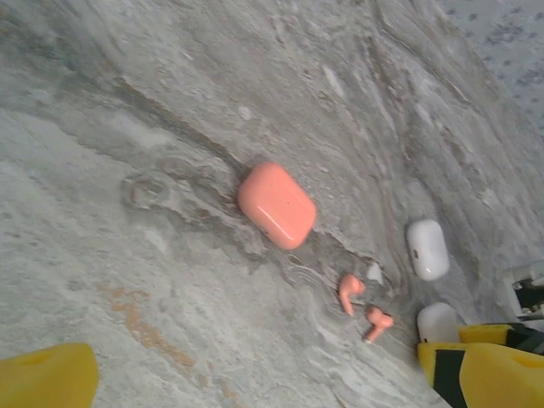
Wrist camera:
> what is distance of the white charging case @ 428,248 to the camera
Roughly 35.7 cm from the viewpoint.
